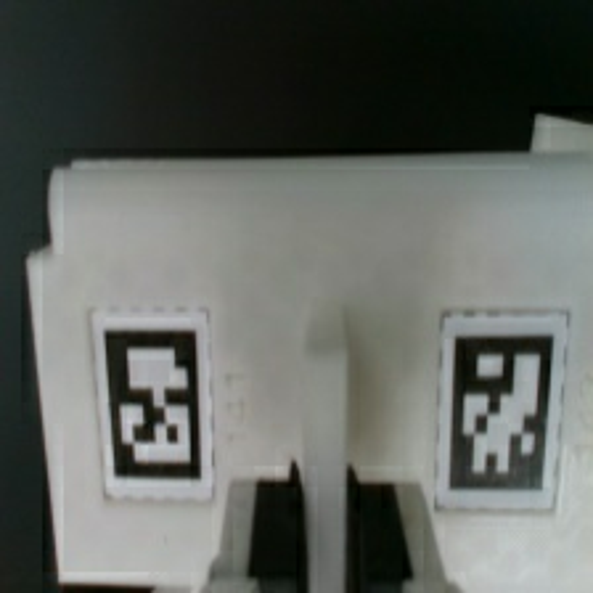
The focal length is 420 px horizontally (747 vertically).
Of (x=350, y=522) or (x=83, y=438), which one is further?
(x=83, y=438)

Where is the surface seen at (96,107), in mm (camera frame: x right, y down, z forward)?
(-86, -44, 176)

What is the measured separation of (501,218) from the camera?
0.112m

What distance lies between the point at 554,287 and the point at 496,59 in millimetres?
70

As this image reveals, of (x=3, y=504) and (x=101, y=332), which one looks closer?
(x=101, y=332)

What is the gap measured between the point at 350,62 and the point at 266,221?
73 millimetres

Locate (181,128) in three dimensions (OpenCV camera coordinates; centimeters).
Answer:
(-5.0, -3.8, 17.5)

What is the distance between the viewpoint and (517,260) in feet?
0.371

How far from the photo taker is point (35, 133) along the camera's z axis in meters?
0.180

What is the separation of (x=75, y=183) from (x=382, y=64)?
0.112m

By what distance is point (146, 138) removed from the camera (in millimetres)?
177

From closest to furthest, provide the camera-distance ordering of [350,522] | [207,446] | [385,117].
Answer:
[350,522] → [207,446] → [385,117]

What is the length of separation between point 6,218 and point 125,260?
0.108 m

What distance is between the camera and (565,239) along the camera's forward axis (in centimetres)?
11.2

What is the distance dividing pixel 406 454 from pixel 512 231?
0.148 feet

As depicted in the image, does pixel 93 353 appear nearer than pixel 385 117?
Yes

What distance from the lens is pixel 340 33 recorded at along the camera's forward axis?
0.541ft

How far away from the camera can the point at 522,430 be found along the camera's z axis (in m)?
0.120

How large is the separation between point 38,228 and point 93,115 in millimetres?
40

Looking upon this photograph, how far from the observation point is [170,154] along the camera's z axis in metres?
0.177

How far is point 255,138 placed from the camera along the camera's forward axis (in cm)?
17.4

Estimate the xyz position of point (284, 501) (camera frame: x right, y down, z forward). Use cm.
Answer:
(-0.4, 2.9, 10.1)

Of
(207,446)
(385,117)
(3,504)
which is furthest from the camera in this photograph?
(3,504)
